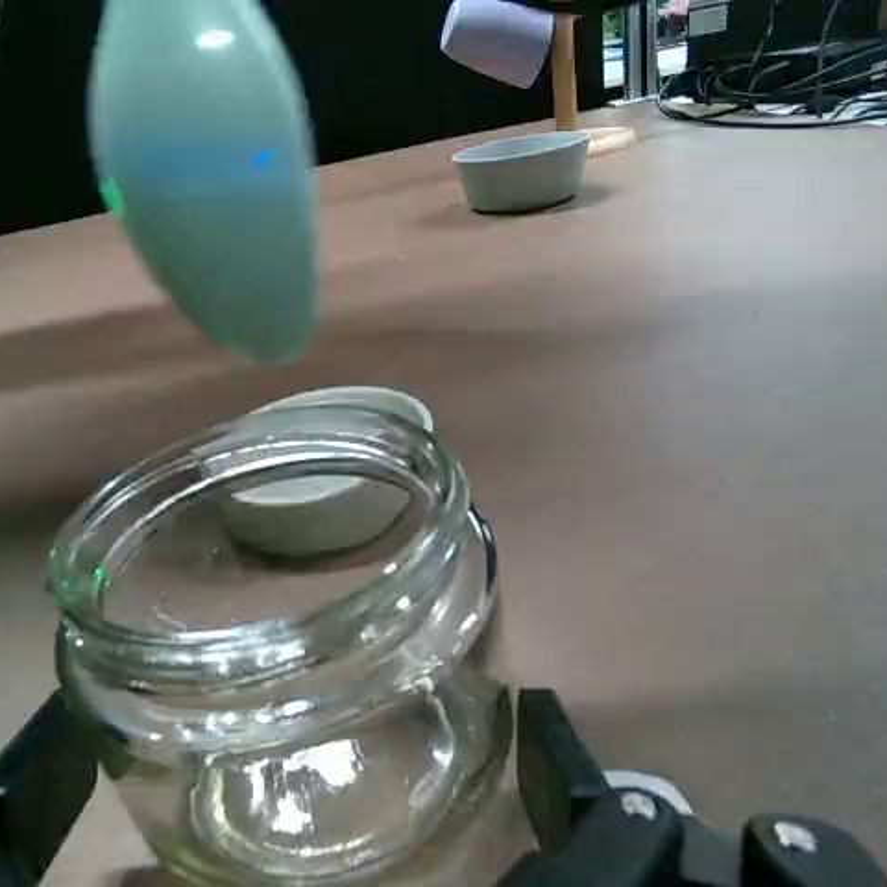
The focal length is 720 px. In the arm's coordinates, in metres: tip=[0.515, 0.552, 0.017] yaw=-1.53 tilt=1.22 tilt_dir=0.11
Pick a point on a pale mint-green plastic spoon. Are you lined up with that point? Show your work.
Pale mint-green plastic spoon: at (206, 176)
Where the gripper would land if lowered vertically: (312, 697)
Offset right in the picture ≈ -0.011 m
Offset up in the picture ≈ 0.084 m
Picture right, in the arm's axes = (cos(yaw), sin(yaw)) = (cos(-1.53), sin(-1.53)) = (0.041, -0.999)
Picture up, in the arm's axes = (-sin(yaw), cos(yaw)) = (0.999, 0.041)
Move = offset right × picture right + offset up × picture up = -0.011 × (0.041, -0.999) + 0.084 × (0.999, 0.041) = (0.083, 0.014) m
New position = tip + move = (0.515, 0.552) + (0.083, 0.014) = (0.598, 0.566) m
Distance to move = √(0.083² + 0.014²) = 0.084 m
Lined up (within 0.02 m)? 0.084 ≥ 0.02, so no
